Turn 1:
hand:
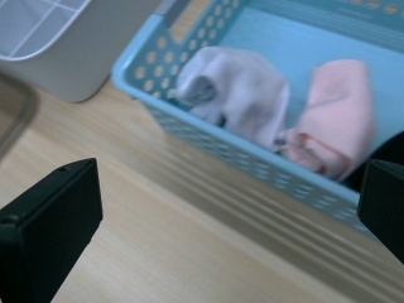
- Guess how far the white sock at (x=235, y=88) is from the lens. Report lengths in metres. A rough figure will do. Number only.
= 0.18
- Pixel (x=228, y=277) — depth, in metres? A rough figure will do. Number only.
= 0.21
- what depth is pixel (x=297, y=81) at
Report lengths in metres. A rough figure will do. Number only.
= 0.26
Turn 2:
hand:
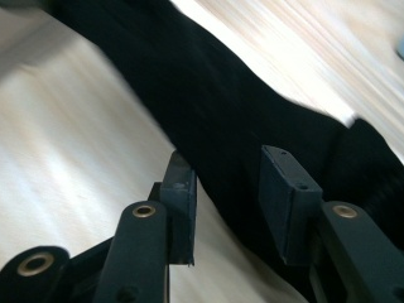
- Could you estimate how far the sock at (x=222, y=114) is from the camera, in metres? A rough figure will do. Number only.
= 0.14
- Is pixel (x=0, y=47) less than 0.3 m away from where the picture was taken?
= yes
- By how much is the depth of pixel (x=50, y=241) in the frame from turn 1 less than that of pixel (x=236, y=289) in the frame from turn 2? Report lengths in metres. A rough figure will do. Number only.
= 0.06
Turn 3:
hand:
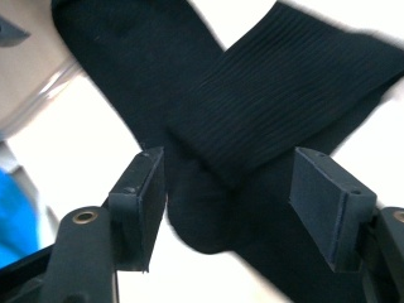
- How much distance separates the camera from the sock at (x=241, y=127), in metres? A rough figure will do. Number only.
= 0.16
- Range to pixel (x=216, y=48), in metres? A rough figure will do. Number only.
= 0.17
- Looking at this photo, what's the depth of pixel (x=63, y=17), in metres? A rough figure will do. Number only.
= 0.19
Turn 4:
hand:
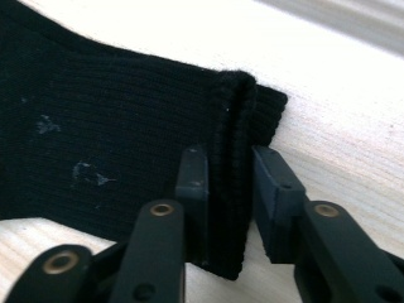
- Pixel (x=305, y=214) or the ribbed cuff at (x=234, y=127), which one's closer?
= pixel (x=305, y=214)
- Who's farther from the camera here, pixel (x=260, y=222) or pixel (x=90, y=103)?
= pixel (x=90, y=103)
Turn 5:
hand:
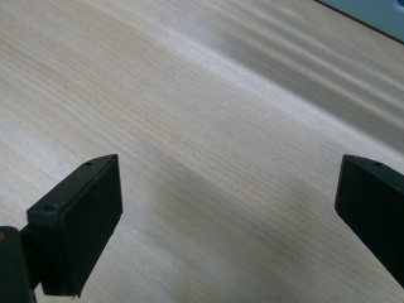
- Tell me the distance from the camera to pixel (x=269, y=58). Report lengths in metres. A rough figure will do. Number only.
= 0.13
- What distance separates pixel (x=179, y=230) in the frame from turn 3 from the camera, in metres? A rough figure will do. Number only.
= 0.16
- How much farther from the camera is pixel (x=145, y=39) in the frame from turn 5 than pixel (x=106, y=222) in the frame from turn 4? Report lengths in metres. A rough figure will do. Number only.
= 0.03
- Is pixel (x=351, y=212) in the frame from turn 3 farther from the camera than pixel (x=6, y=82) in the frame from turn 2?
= no
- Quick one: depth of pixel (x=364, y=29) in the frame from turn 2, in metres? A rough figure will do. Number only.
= 0.16
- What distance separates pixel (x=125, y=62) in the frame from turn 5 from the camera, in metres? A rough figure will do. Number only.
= 0.13
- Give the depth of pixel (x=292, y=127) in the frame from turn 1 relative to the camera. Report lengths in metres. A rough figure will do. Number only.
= 0.24
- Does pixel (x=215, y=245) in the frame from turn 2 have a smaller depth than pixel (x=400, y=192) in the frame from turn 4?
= no
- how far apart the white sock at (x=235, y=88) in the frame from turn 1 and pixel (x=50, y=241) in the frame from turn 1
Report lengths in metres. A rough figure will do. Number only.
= 0.14
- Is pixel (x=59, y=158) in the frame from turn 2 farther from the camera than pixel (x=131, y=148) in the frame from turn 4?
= yes
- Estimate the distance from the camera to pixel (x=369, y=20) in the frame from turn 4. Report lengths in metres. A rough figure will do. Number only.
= 0.11
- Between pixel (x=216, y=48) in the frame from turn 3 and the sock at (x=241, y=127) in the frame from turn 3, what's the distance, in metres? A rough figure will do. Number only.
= 0.05
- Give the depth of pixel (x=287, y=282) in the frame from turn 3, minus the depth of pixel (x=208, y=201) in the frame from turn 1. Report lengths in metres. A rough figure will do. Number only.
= -0.08
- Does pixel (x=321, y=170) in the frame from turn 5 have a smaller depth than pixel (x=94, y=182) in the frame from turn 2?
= yes
